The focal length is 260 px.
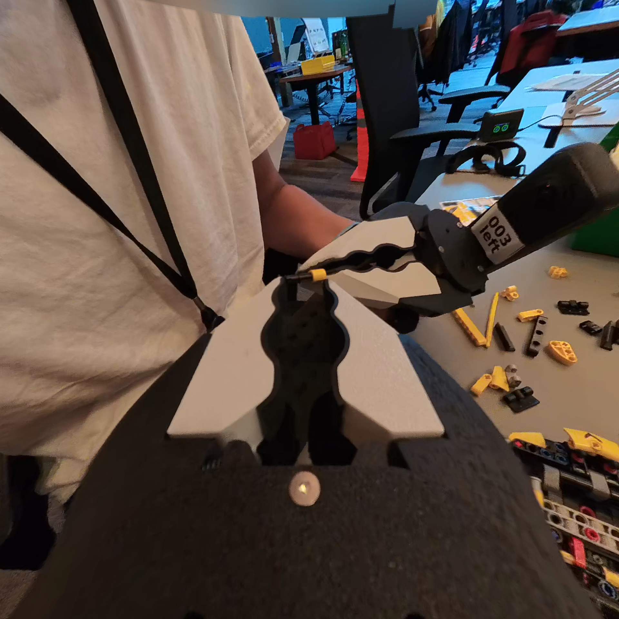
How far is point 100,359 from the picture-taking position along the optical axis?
0.23 meters

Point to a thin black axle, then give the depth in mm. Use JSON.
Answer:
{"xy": [296, 277], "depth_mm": 147}

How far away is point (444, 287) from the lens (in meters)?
0.19

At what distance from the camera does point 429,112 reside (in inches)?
137.22

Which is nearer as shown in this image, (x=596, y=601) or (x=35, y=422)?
(x=596, y=601)

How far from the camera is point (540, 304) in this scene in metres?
0.30

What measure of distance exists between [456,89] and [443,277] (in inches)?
211.83

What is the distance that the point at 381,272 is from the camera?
167mm

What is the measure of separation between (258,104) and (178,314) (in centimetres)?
26.0

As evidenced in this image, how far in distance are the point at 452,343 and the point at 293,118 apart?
468.3 cm

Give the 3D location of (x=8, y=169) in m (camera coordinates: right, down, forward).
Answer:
(-0.179, -0.083, 0.155)

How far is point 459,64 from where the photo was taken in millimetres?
3175

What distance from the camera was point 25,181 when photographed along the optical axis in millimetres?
161

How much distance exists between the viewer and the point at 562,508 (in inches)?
6.45

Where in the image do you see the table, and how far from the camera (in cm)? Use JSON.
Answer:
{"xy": [553, 378], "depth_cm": 23.9}

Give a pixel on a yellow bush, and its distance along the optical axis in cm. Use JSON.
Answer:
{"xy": [318, 274], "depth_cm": 14.7}

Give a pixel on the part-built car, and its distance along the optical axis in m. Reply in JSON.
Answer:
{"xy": [576, 482], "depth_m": 0.165}

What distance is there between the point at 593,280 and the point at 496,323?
0.481ft

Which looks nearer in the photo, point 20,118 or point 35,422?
point 20,118

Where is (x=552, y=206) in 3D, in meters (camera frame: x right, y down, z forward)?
(0.147, -0.062, 0.157)

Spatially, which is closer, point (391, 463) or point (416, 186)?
point (391, 463)
